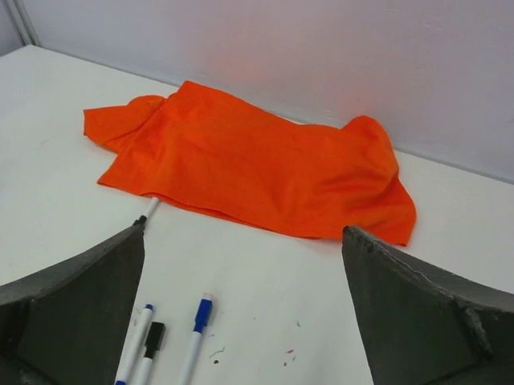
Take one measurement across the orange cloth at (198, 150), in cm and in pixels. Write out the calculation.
Real size ~ 47.8 cm
Edges: (84, 128), (405, 191)
Size in pixels = sqrt((405 - 84)**2 + (191 - 128)**2) = 327 px
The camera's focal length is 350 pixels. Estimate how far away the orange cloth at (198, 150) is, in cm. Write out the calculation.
Distance = focal length * real size / size in pixels = 350 * 47.8 / 327 = 51.2 cm
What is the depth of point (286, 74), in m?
0.571
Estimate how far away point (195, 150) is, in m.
0.494
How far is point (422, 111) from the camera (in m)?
0.509
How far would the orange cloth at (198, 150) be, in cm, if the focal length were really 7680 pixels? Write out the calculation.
Distance = focal length * real size / size in pixels = 7680 * 47.8 / 327 = 1122.6 cm
